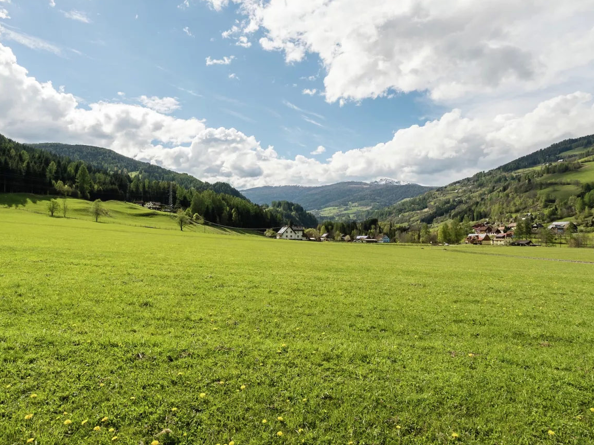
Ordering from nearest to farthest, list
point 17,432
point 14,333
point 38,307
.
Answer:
1. point 17,432
2. point 14,333
3. point 38,307

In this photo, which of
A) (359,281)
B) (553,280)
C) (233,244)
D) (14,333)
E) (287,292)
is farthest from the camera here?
(233,244)

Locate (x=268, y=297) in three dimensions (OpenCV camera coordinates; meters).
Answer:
(-1.62, 4.31, 19.27)

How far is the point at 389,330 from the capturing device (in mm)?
14993

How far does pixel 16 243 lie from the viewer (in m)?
31.5

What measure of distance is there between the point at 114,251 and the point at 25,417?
28730mm

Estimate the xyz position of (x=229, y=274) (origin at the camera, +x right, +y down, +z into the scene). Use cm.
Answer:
(-524, 404, 2579)

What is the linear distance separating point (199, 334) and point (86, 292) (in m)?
8.11

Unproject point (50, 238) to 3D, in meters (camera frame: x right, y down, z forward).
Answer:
(-30.07, 2.08, 40.47)

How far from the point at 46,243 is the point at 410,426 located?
38878 millimetres

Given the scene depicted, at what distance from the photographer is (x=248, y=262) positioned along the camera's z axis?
112 feet

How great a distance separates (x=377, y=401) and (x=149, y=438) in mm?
5566

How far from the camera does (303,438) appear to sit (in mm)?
7431

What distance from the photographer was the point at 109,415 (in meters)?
7.71

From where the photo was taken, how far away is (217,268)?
28.2 metres

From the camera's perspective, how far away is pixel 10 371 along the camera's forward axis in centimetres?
900

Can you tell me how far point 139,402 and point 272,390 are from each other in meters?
3.31

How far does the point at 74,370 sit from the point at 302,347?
7.01 meters

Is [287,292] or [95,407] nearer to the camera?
[95,407]

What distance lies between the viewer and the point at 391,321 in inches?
634

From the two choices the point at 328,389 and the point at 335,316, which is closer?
the point at 328,389

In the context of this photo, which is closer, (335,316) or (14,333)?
(14,333)

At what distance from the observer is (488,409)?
8935 millimetres
